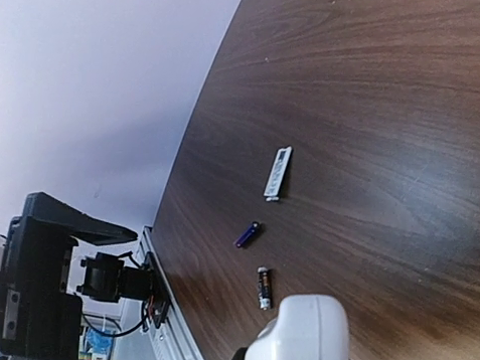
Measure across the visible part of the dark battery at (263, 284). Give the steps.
Physical span ≈ 4.4 cm
Opposite edges: (263, 266), (265, 310)
Apparent span = sqrt((265 - 263)^2 + (310 - 266)^2) = 44 px
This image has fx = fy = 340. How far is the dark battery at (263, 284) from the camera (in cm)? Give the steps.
Distance from the camera = focal length * physical span / apparent span = 340 * 4.4 / 44 = 34.0 cm
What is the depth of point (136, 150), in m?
0.726
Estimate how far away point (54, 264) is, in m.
0.211
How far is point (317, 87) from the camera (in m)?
0.359
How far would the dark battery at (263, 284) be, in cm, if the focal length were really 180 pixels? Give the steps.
Distance from the camera = focal length * physical span / apparent span = 180 * 4.4 / 44 = 18.0 cm
